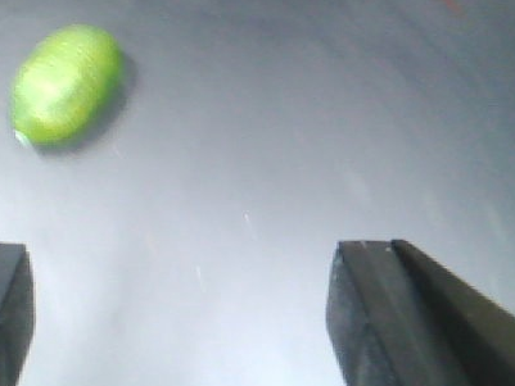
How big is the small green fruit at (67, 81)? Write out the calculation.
Physical size ~ 8.2 cm
Endpoints: (22, 139), (106, 33)
Size in pixels = sqrt((106 - 22)**2 + (139 - 33)**2) = 135 px
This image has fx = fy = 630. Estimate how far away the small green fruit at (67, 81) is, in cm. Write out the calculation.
Distance = focal length * physical size / size in pixels = 630 * 8.2 / 135 = 38.3 cm
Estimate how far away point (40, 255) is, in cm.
37.8
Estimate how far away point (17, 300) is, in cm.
10.6
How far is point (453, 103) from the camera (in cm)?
41.7
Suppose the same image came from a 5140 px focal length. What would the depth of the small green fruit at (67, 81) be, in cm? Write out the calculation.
Distance = focal length * physical size / size in pixels = 5140 * 8.2 / 135 = 312.2 cm
